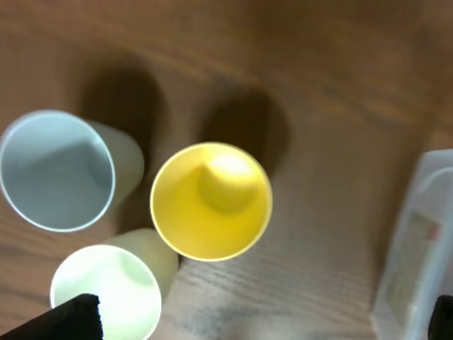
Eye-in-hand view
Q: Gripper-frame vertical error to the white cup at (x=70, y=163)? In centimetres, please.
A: Down by 3.0 centimetres.
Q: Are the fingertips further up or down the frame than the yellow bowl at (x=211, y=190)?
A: Down.
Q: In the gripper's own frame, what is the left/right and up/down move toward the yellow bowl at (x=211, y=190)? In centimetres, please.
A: Left by 4.2 centimetres / down by 5.8 centimetres.
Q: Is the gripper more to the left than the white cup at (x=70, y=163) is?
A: No.
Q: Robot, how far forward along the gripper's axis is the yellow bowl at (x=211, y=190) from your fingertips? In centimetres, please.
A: 20.0 centimetres.
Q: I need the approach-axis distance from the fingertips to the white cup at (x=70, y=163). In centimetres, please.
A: 19.4 centimetres.
